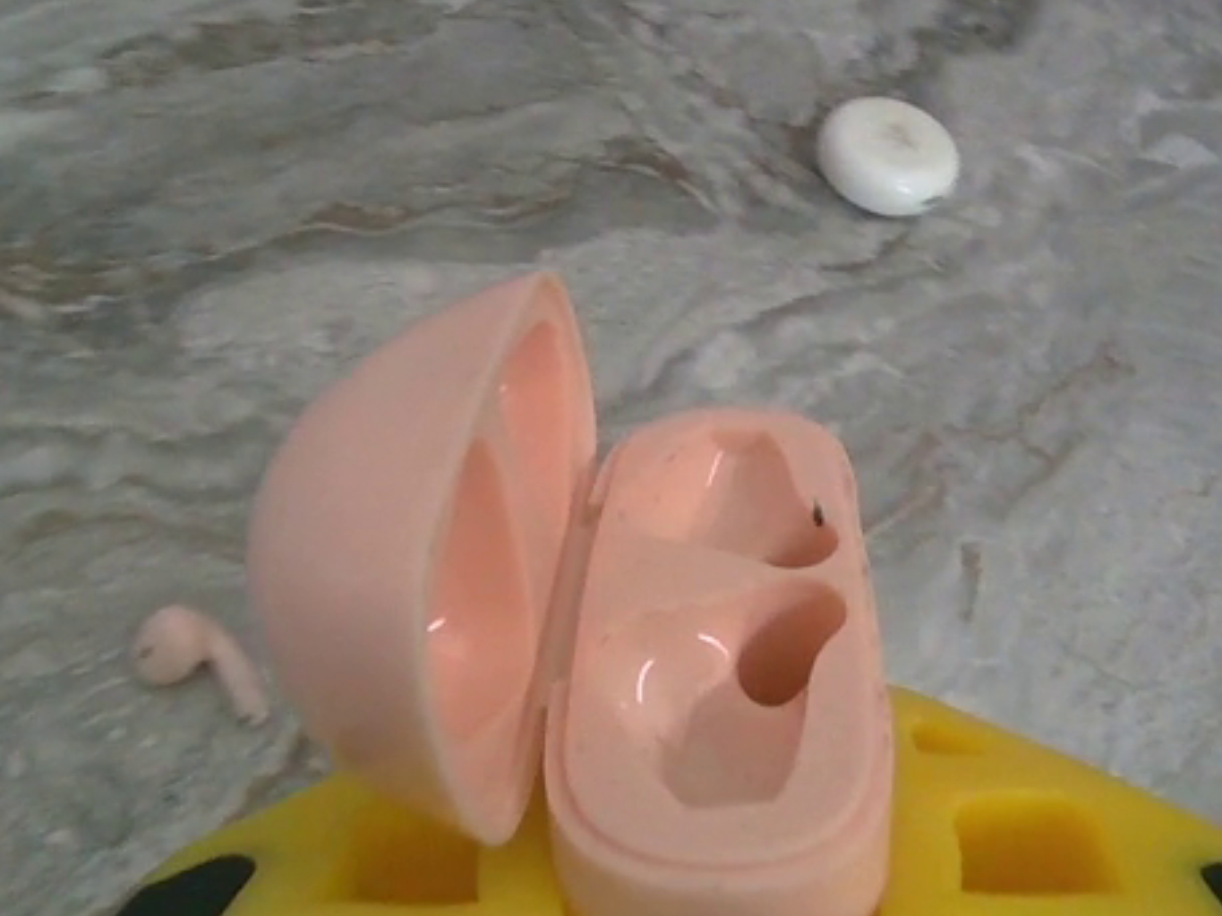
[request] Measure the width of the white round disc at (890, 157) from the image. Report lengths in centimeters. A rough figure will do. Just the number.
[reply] 5
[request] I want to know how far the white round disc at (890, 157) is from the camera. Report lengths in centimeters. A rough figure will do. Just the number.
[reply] 35
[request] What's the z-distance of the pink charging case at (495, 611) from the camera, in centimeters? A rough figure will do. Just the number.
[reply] 7
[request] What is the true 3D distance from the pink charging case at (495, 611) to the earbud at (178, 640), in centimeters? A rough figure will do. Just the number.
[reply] 19
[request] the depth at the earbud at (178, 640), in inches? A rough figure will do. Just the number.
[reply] 9
